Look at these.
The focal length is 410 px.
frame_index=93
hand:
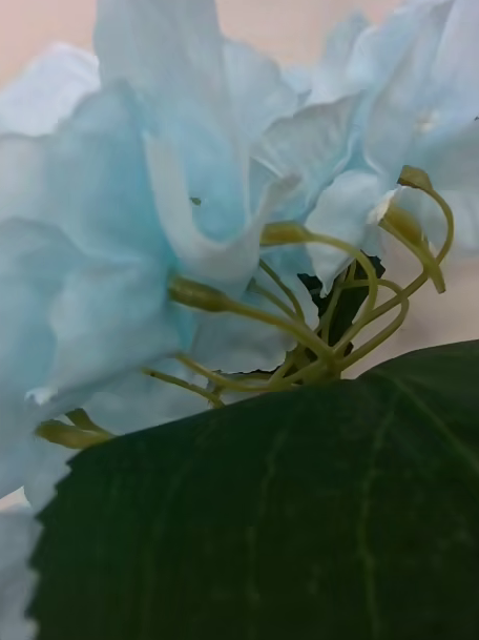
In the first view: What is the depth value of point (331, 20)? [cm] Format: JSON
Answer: {"result_cm": 16.2}
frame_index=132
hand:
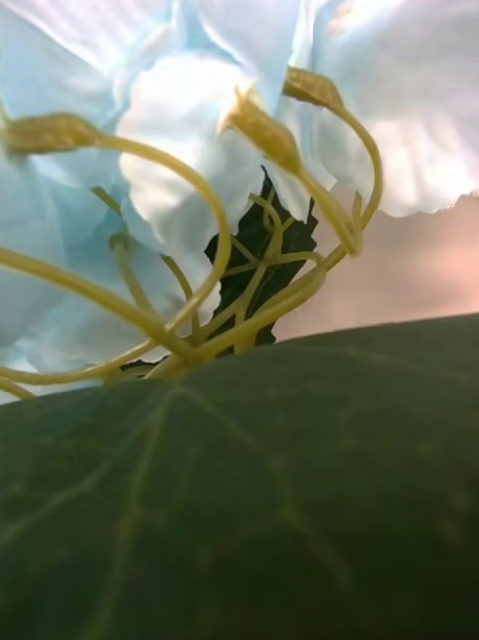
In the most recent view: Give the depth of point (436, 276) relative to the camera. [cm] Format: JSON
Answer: {"result_cm": 12.2}
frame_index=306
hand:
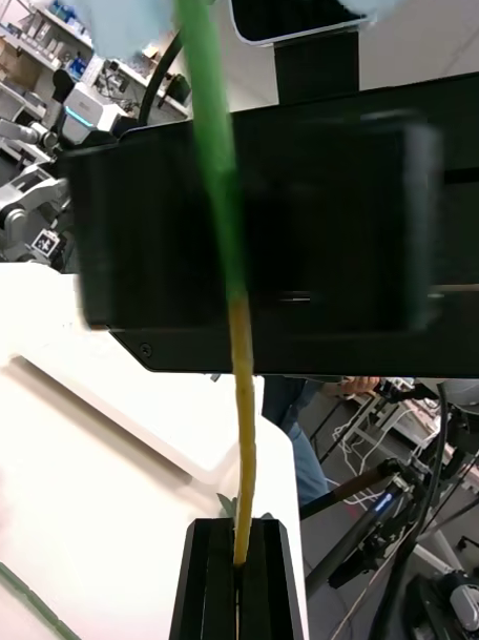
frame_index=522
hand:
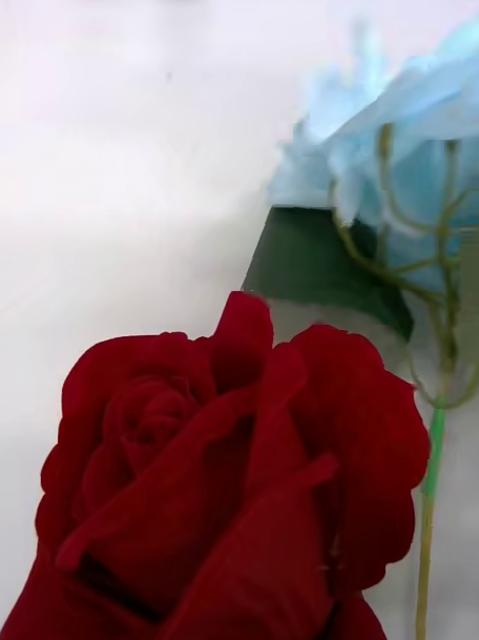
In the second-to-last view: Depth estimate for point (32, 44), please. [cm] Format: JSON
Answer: {"result_cm": 508.4}
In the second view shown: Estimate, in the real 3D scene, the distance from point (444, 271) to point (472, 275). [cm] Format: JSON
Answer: {"result_cm": 0.8}
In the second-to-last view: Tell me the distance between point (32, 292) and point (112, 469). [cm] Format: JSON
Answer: {"result_cm": 44.7}
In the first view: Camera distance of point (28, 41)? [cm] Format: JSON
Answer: {"result_cm": 14.8}
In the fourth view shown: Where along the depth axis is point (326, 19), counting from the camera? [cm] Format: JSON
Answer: {"result_cm": 21.7}
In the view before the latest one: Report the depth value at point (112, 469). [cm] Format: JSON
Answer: {"result_cm": 50.2}
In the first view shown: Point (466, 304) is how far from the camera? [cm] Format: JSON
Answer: {"result_cm": 16.5}
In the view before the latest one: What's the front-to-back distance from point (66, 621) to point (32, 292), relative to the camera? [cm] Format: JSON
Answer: {"result_cm": 47.6}
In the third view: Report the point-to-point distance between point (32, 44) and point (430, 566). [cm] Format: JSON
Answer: {"result_cm": 668.8}
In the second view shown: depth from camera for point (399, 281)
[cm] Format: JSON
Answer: {"result_cm": 12.2}
